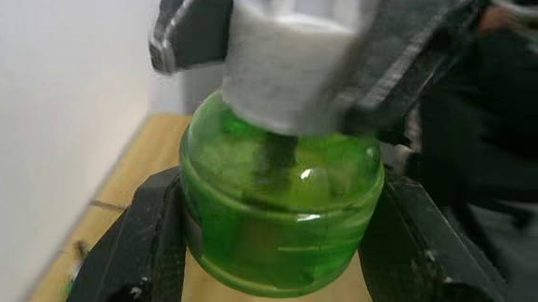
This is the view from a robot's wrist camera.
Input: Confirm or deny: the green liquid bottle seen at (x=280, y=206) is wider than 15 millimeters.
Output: yes
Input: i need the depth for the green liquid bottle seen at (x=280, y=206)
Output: 61 millimeters
